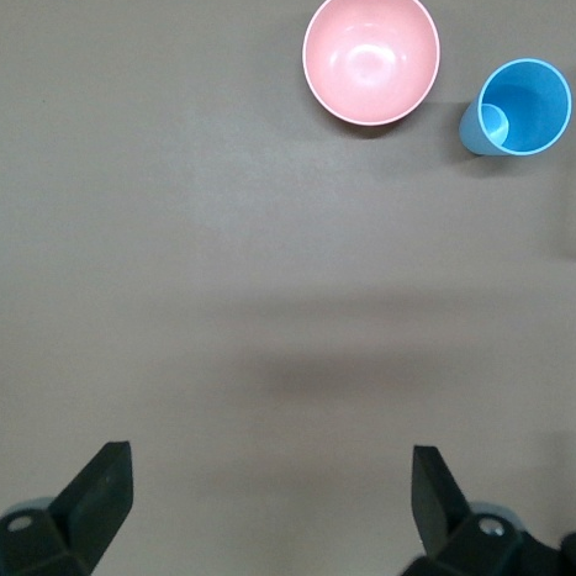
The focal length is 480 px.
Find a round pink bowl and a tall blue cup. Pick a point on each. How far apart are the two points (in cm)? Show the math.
Round pink bowl: at (371, 38), depth ≈ 50.2 cm
Tall blue cup: at (517, 116), depth ≈ 50.1 cm
Offset across the image ≈ 17.4 cm
Depth offset = 50.2 − 50.1 = 0.1 cm
Straight-line distance = √(offset across the image² + depth offset²) = √(17.4² + 0.1²) = 17.4 cm
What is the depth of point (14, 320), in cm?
56.3
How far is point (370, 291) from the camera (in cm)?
55.1
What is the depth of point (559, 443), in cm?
57.0
